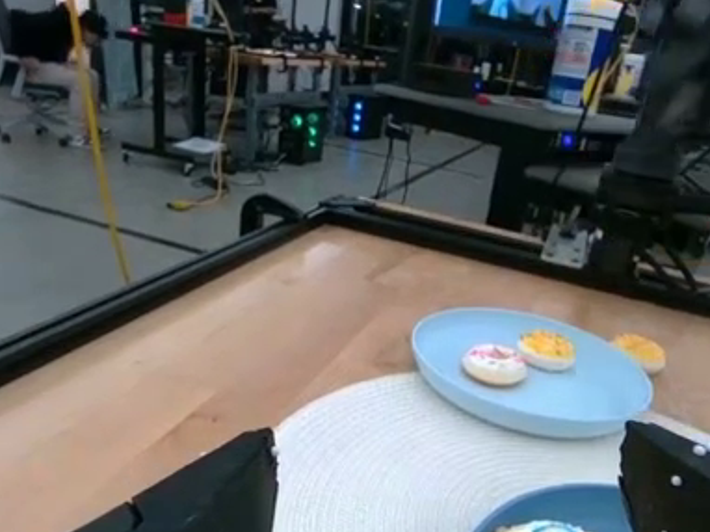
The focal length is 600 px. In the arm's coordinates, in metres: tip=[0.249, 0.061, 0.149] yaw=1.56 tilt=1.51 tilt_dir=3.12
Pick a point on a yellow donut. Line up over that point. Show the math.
Yellow donut: pixel (545, 345)
Where the gripper would land: below the picture
Gap right in the picture: about 0.141 m
Gap up in the picture: about 0.358 m
Picture right, in the arm's axes = (cos(yaw), sin(yaw)) = (cos(1.56), sin(1.56)) = (0.011, 1.000)
Picture up, in the arm's axes = (-sin(yaw), cos(yaw)) = (-1.000, 0.011)
Move = gap right * picture right + gap up * picture up = 0.141 * (0.011, 1.000) + 0.358 * (-1.000, 0.011) = (-0.356, 0.145) m
Goal = tip + move = (0.249, 0.061) + (-0.356, 0.145) = (-0.107, 0.206) m
Length of the move = sqrt((-0.356)^2 + 0.145^2) = 0.384 m
Lined up before the move (within 0.02 m)? 0.384 >= 0.02, so no
